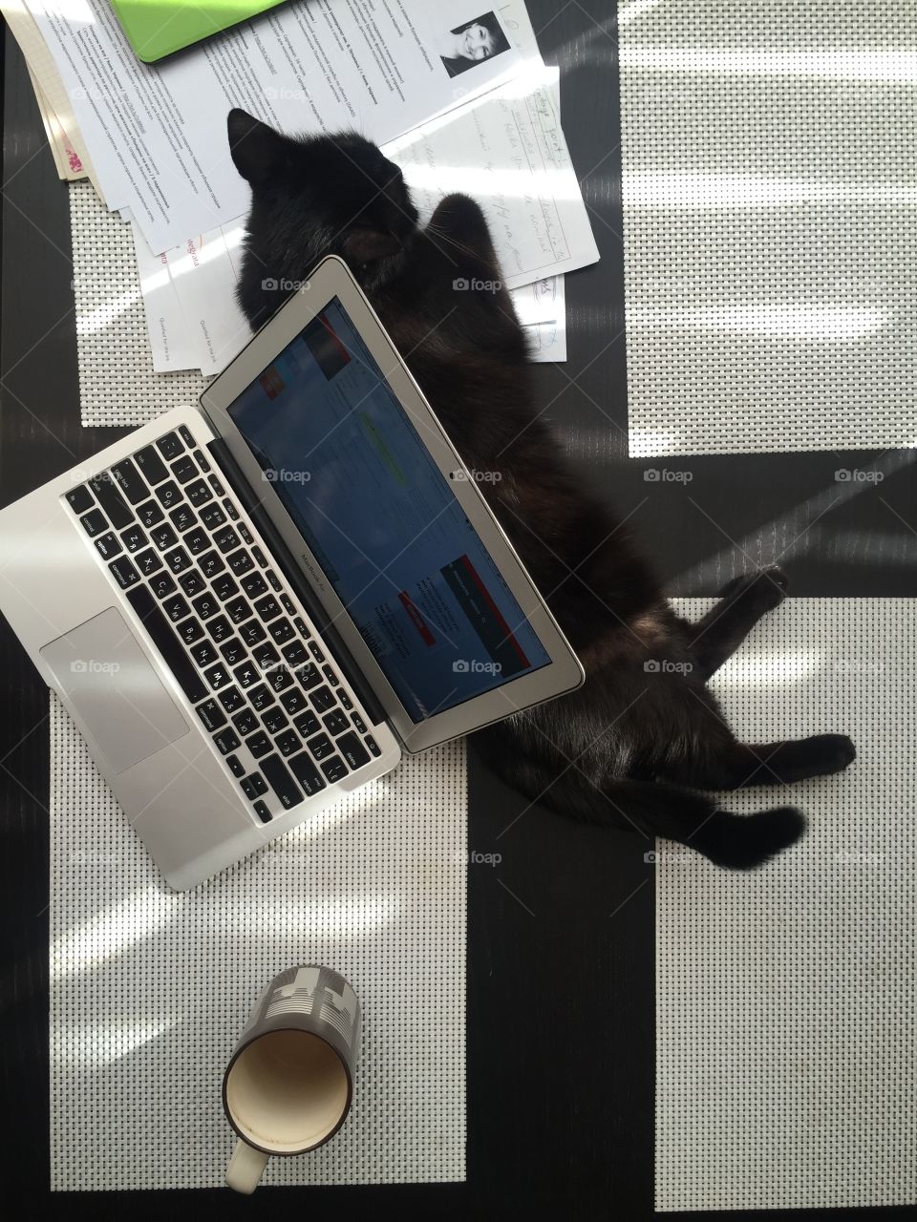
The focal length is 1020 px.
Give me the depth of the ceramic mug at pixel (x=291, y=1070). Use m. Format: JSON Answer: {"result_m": 0.677}
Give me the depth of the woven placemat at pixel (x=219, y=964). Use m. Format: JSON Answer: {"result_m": 0.749}
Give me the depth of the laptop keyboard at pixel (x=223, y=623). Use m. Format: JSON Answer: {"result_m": 0.699}
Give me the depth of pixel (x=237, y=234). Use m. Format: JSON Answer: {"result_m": 0.750}
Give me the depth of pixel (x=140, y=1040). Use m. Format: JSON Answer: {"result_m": 0.745}
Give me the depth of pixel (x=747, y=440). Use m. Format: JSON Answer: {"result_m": 0.760}
